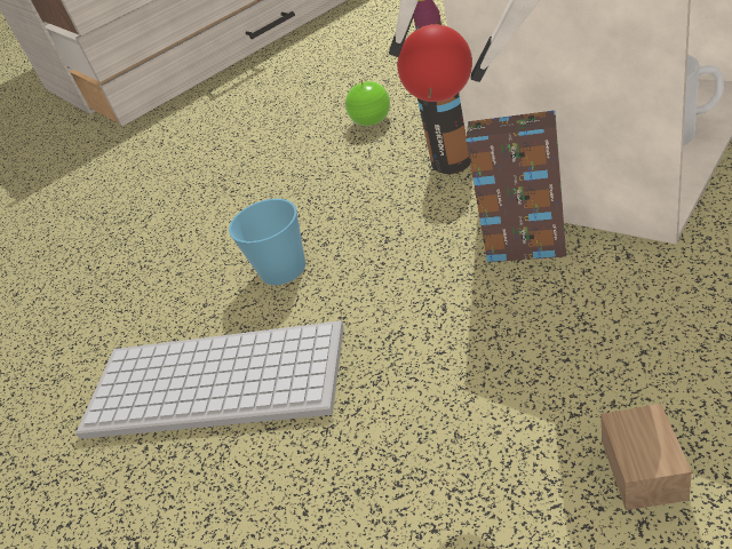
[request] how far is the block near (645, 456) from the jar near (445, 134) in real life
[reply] Best guess: 54.3 centimeters.
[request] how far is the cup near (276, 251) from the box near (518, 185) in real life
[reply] Best guess: 30.8 centimeters.
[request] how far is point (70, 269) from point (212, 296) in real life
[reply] Best guess: 28.5 centimeters.
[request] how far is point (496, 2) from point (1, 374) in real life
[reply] Best guess: 77.1 centimeters.
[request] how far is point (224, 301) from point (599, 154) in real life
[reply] Best guess: 50.1 centimeters.
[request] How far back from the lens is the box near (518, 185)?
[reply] Around 79.2 centimeters.
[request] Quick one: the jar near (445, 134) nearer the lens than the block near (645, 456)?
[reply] no
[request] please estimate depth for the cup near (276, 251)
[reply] That's 89.5 centimeters.
